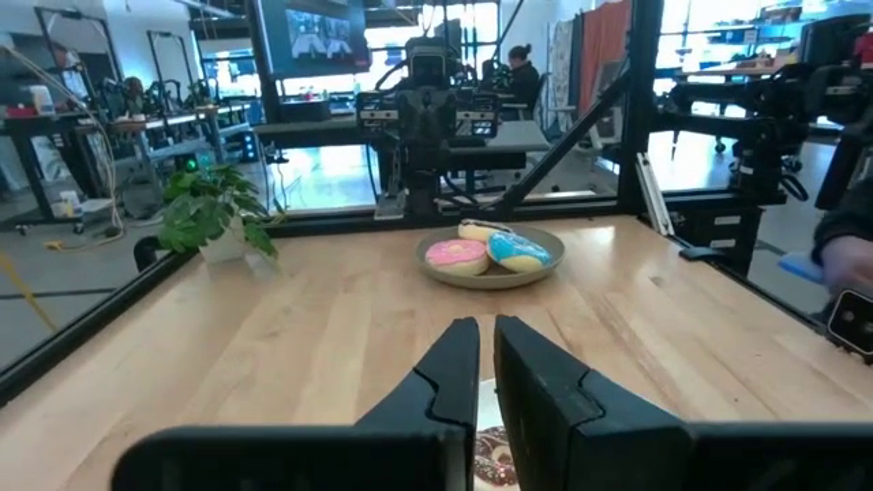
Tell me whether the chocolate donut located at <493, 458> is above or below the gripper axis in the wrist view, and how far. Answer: Down: 16.9 cm.
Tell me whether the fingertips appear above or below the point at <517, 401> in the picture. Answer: Above.
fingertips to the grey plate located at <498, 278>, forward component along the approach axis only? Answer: Approx. 37.6 cm.
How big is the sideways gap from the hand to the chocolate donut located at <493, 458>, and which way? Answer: Right: 2.4 cm.
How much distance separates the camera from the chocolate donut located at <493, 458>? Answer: Approx. 28.5 cm.
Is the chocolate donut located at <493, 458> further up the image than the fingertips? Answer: No.
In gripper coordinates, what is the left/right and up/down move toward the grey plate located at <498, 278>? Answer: Right: 5.7 cm, down: 15.2 cm.
